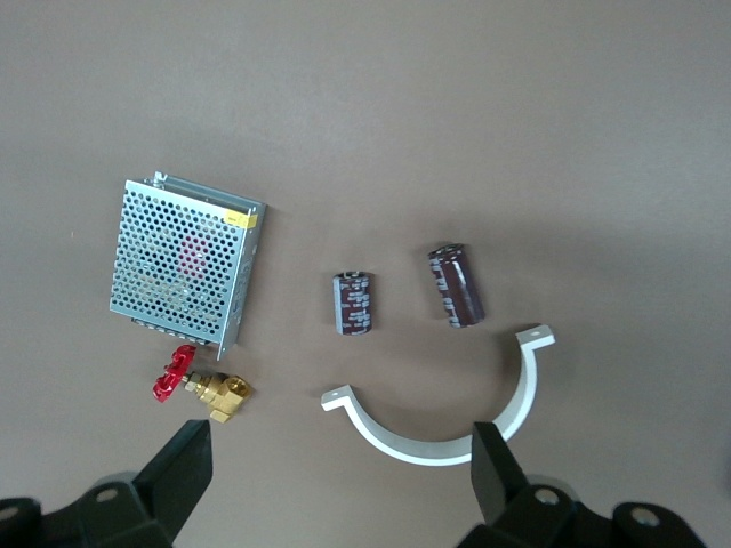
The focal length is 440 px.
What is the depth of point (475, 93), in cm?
33.0
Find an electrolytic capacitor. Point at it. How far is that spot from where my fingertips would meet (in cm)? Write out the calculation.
Where the fingertips would meet: pixel (341, 446), depth ~ 16.4 cm
Electrolytic capacitor: pixel (450, 267), depth ~ 33.7 cm
Ahead = object depth - fingertip depth = 33.7 - 16.4 = 17.3 cm
Right of the fingertips ~ 7.2 cm
Down from the fingertips ~ -7.1 cm
Straight-line distance = sqrt(ahead**2 + right**2 + down**2) = sqrt(17.3**2 + 7.2**2 + (-7.1)**2) = 20.0 cm
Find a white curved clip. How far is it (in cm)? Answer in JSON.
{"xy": [427, 453], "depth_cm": 38.7}
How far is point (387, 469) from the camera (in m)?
0.41
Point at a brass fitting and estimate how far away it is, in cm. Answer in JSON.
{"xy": [224, 394], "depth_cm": 38.4}
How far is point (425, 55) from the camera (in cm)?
32.7
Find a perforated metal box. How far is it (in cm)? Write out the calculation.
Location: (189, 234)
Edge pixels: (165, 331), (198, 184)
Size in the image = sqrt((198 - 165)**2 + (331 - 184)**2) = 151 px
Actual size ~ 12.3 cm
Depth = focal length * actual size / size in the image = 440 * 12.3 / 151 = 35.8 cm
